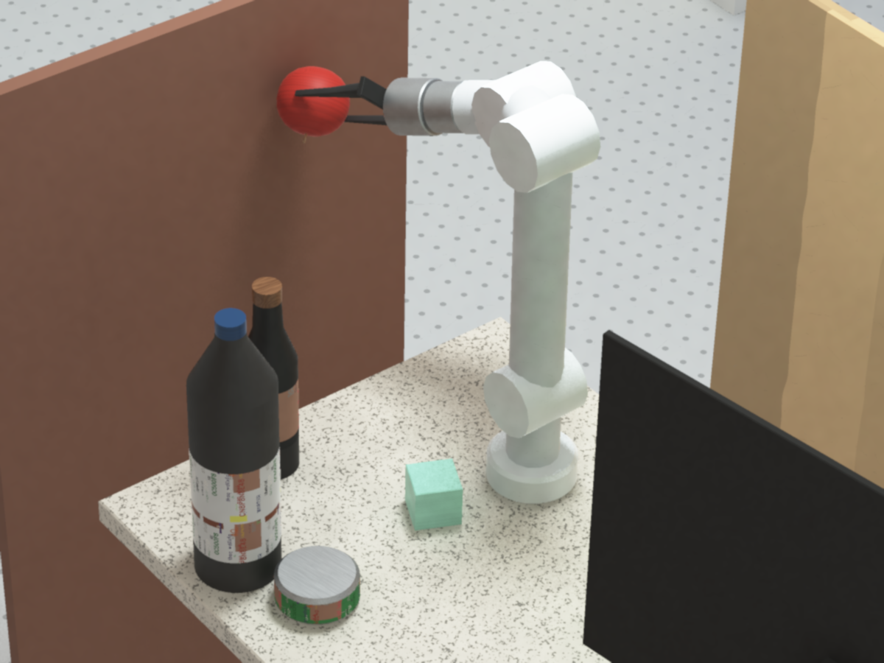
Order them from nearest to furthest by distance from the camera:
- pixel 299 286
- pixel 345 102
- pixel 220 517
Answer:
pixel 220 517 < pixel 345 102 < pixel 299 286

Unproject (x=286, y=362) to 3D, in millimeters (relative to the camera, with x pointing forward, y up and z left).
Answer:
(3000, -31, 157)

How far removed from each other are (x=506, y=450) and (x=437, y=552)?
0.142 m

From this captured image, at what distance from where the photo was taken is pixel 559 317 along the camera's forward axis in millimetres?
2945

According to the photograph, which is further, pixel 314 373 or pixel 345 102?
pixel 314 373

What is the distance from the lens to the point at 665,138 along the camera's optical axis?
492.4 centimetres

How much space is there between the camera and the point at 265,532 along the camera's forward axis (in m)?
2.914

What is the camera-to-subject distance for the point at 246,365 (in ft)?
9.190

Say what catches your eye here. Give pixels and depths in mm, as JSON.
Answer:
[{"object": "cube", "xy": [433, 494], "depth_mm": 2999}, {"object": "bottle", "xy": [234, 460], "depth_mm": 2841}]

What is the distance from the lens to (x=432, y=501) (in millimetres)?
3004

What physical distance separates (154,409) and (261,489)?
47.3cm

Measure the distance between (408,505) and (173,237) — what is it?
410 millimetres

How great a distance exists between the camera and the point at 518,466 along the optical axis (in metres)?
3.053

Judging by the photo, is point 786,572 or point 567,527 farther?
point 567,527

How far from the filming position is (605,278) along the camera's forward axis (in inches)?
181.73

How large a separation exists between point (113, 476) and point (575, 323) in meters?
1.329

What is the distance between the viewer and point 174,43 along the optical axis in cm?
305.9

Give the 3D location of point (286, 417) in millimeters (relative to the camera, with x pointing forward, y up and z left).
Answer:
(3037, -88, 159)
